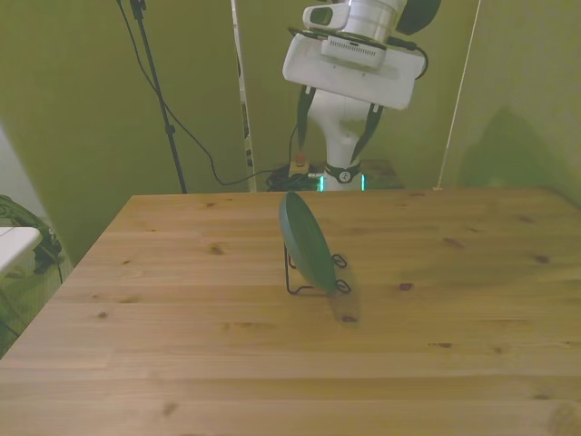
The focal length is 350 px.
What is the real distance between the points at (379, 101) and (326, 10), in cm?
14.7
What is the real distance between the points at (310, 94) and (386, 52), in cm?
12.4
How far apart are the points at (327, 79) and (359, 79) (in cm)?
4.8
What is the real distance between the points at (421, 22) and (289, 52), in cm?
23.0
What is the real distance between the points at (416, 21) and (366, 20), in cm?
14.3
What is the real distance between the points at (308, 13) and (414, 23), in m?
0.192
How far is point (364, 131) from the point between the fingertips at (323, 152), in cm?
7.4
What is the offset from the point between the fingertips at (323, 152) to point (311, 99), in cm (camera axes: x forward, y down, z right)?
-3.0, -7.7, -2.1
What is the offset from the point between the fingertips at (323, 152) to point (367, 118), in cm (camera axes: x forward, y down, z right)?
-3.8, -4.5, 6.4
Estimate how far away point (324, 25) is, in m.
0.503
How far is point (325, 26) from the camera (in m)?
0.503
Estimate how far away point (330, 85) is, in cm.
53.8
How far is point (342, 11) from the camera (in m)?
0.489
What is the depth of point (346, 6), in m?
0.486
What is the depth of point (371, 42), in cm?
50.7
